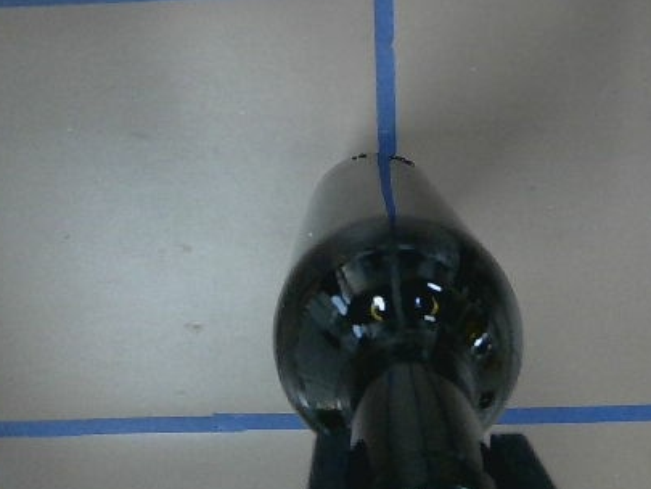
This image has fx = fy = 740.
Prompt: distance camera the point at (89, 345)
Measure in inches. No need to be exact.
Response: 17

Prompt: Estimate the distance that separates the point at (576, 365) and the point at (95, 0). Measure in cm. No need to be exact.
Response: 32

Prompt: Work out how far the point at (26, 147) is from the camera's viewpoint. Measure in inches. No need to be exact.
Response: 16

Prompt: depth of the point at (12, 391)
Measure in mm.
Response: 439

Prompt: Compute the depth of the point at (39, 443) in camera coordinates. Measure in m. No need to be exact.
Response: 0.45

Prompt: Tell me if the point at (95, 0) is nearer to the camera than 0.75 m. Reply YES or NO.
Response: YES.

